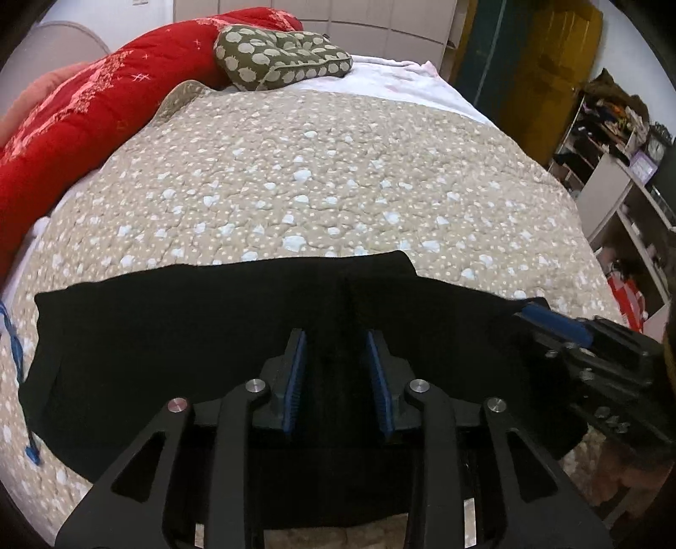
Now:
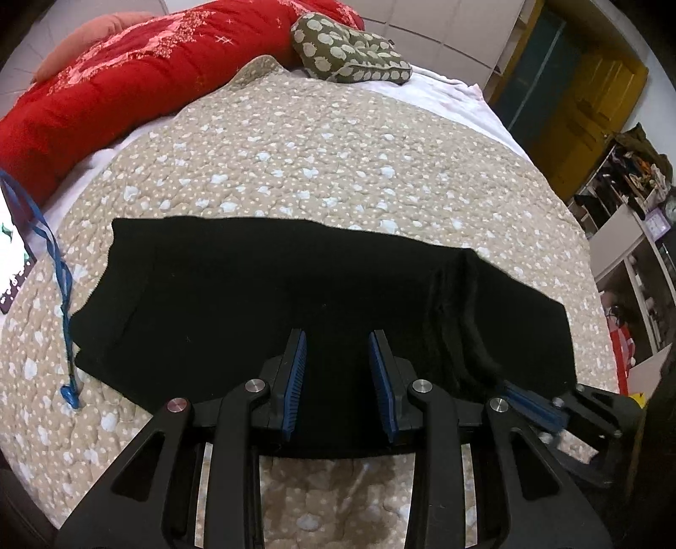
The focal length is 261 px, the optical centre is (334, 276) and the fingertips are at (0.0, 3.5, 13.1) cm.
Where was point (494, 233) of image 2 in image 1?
[448, 218]
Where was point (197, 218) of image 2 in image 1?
[100, 280]
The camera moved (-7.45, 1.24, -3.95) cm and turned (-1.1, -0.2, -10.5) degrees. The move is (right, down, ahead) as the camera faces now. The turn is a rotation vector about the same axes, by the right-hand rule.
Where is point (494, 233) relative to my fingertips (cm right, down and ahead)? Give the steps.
Match in image 1: (448, 218)
Lens distortion: too large to triangulate
Estimated depth ≈ 27.4 cm
Right of the camera ≈ 19.6 cm
Down from the camera ≈ -5.3 cm
From the fingertips = (right, down, depth) - fingertips = (19.6, -5.3, 27.4) - (0.0, 3.5, 13.1) = (19.6, -8.8, 14.3) cm
Would closing now pinch that exact spot? no
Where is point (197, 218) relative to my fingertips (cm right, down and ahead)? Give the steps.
Match in image 1: (100, 280)
Lens distortion: too large to triangulate
Estimated depth ≈ 16.0 cm
Right of the camera ≈ -9.5 cm
Down from the camera ≈ -4.0 cm
From the fingertips = (right, down, depth) - fingertips = (-9.5, -4.0, 16.0) - (0.0, 3.5, 13.1) = (-9.5, -7.5, 2.9) cm
Would closing now pinch that exact spot? no
